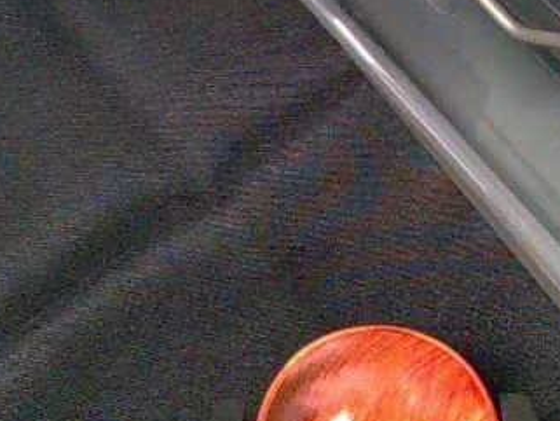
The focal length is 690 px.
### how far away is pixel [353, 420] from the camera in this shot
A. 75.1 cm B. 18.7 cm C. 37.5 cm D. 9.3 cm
B. 18.7 cm

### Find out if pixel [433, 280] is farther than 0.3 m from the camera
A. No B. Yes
A. No

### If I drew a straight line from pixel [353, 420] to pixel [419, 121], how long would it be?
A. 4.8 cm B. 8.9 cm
B. 8.9 cm

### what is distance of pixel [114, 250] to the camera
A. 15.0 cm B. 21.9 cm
B. 21.9 cm

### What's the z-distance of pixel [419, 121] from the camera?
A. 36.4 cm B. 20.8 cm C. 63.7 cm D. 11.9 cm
B. 20.8 cm

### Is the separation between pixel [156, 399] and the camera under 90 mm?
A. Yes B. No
B. No

